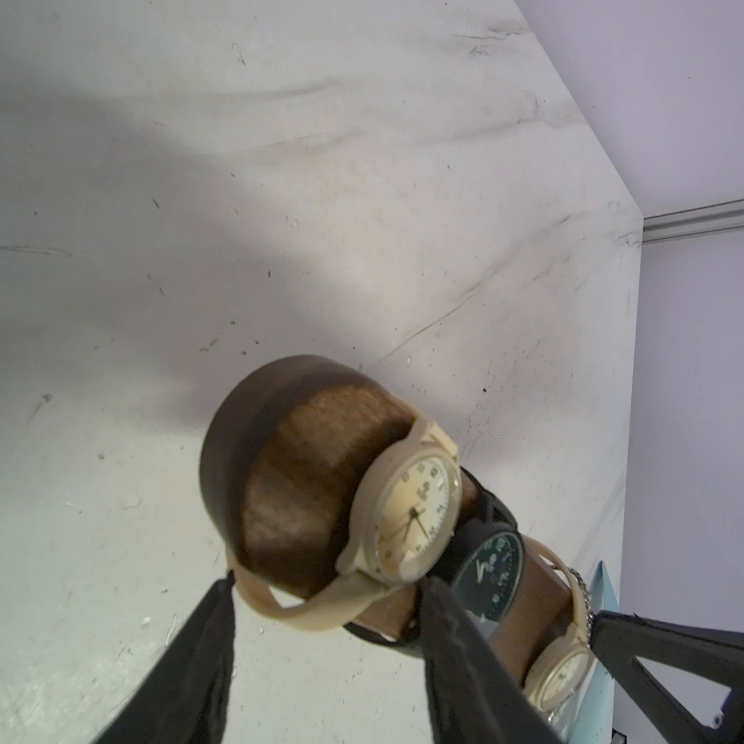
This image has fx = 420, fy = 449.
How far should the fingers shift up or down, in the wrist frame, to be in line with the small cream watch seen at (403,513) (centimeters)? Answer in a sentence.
Looking through the wrist camera, the vertical separation between the gripper's forward line and the small cream watch seen at (403,513) is 2.1 cm up.

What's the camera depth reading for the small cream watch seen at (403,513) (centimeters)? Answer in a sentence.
From where the picture was taken, the small cream watch seen at (403,513) is about 9.0 cm away.

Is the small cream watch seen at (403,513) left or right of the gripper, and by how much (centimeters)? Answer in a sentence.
The sideways correction needed to align the end effector with the small cream watch seen at (403,513) is 1.5 cm right.

